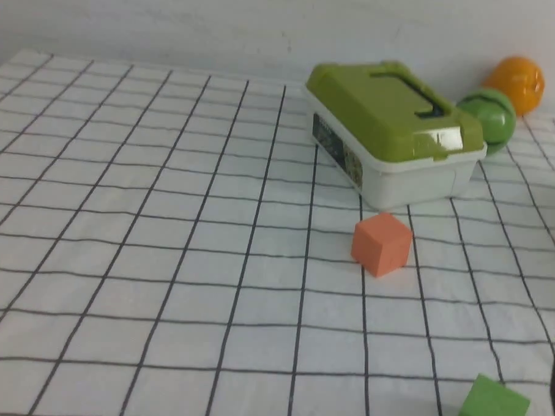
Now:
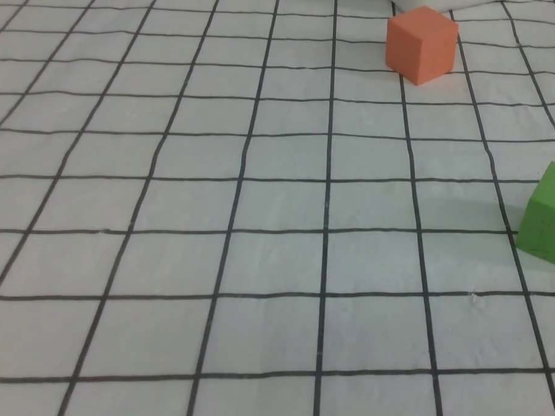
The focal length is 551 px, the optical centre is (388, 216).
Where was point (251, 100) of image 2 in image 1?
[234, 287]
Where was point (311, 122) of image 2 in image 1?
[284, 312]
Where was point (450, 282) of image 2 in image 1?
out of view
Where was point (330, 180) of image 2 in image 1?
[295, 373]
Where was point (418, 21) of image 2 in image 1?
[379, 227]
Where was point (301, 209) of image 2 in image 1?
[268, 403]
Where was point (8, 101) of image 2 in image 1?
[20, 279]
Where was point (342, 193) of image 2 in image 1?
[305, 387]
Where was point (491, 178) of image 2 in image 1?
[432, 376]
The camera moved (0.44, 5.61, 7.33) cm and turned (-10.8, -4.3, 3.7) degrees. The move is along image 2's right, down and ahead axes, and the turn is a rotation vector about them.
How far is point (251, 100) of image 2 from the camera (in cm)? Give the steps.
Match in image 1: (234, 287)
Lens distortion: small
Without the rotation = (234, 287) rotated by (10.8, 4.3, -3.7) degrees = (280, 191)
Disparity in y = 191 - 100 = 91 px
Pixels from centre = 191 - 216 = -25 px
Depth = (focal length × move down - pixels from centre × move ahead) / disparity = (551 × 5.61 - (-25) × 7.33) / 91 = (3091.11 - (-183.25)) / 91 = 3274.36 / 91 = 36.0 cm
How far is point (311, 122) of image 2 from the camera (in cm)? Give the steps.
Match in image 1: (284, 312)
Lens distortion: small
Without the rotation = (284, 312) rotated by (10.8, 4.3, -3.7) degrees = (331, 212)
Disparity in y = 212 - 122 = 90 px
Pixels from centre = 212 - 216 = -4 px
Depth = (focal length × move down - pixels from centre × move ahead) / disparity = (551 × 5.61 - (-4) × 7.33) / 90 = (3091.11 - (-29.32)) / 90 = 3120.43 / 90 = 34.7 cm
